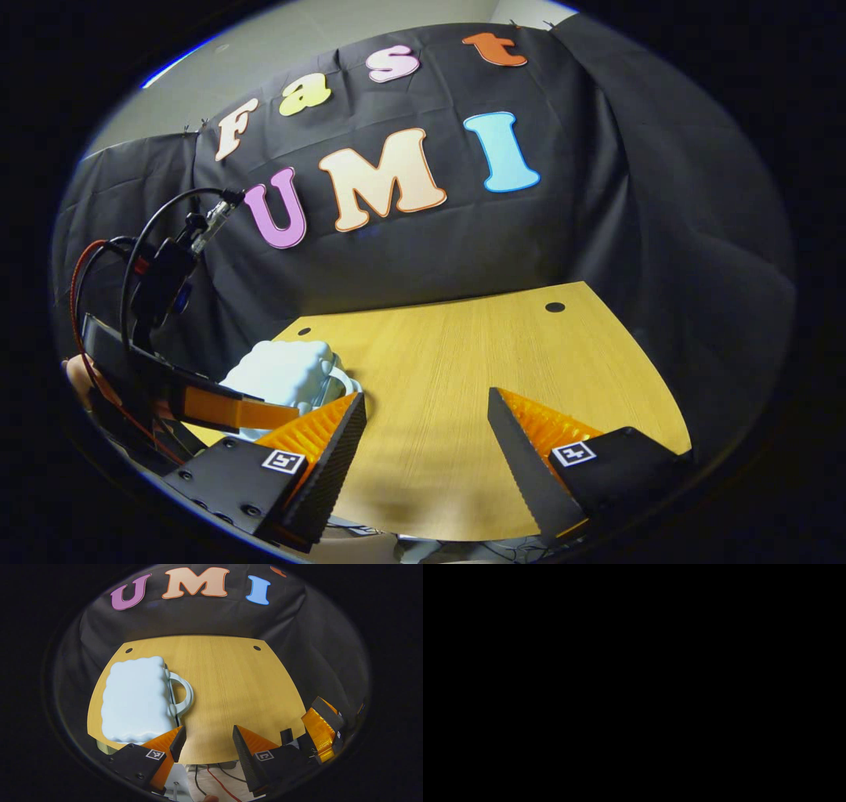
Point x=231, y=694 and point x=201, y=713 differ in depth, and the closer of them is point x=201, y=713.
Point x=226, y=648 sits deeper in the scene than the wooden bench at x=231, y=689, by 154 millimetres.
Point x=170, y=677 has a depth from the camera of 326 millimetres.
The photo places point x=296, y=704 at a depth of 374 millimetres.
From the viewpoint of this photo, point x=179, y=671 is 431 millimetres away.
